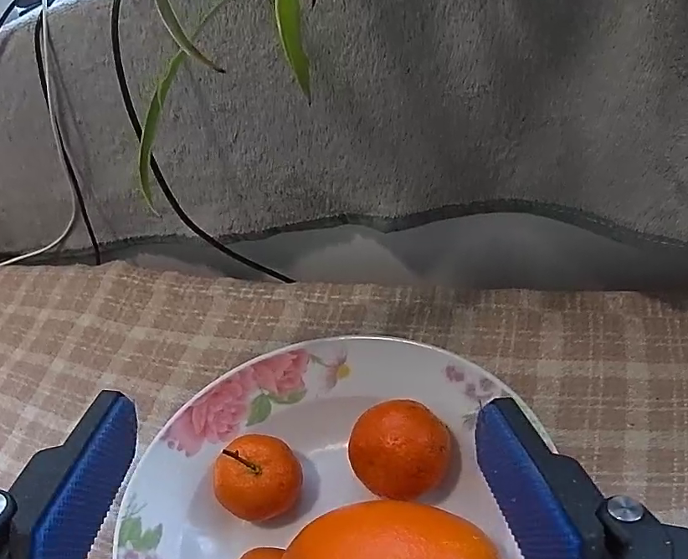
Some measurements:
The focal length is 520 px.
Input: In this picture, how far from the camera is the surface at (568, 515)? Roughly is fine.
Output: About 74 millimeters
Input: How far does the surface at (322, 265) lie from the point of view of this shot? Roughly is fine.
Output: About 331 millimeters
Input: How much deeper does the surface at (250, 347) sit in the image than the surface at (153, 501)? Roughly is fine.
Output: About 90 millimeters
